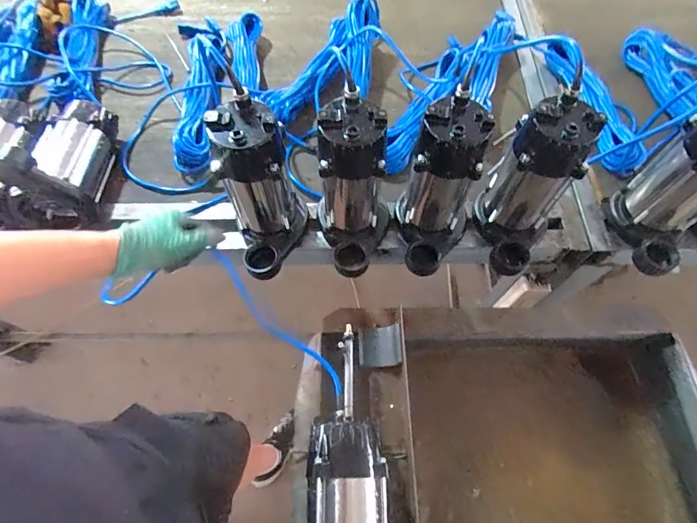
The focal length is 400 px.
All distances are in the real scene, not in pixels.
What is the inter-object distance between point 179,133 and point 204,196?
0.13 meters

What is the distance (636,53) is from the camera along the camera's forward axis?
0.88 meters

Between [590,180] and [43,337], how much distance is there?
160.8cm

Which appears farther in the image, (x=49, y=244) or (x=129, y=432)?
(x=129, y=432)

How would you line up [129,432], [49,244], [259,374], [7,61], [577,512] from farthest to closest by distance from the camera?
1. [259,374]
2. [7,61]
3. [577,512]
4. [129,432]
5. [49,244]

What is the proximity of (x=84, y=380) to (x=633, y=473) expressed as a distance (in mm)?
1505

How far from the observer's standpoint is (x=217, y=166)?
522 millimetres

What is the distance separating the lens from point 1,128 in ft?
2.36

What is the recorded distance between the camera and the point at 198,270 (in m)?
1.27

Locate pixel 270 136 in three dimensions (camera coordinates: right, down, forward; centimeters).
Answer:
(-9.7, -15.5, 49.5)

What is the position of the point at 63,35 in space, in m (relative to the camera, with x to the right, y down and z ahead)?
(-0.648, -0.513, 0.904)

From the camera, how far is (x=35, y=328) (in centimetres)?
128.7

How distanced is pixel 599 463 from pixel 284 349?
0.95 m

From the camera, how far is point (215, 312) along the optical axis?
52.96 inches

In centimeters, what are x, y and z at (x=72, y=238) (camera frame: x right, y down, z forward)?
(-30.8, -2.6, 44.4)

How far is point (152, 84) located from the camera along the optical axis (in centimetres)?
88.6

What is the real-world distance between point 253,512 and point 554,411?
91.1 cm

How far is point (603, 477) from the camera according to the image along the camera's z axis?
2.268 ft

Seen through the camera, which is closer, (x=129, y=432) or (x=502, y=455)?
(x=129, y=432)

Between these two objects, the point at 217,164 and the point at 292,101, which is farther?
the point at 292,101

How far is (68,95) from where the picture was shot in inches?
32.65

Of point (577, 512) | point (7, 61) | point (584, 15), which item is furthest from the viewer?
point (584, 15)

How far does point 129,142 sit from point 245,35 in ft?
1.13
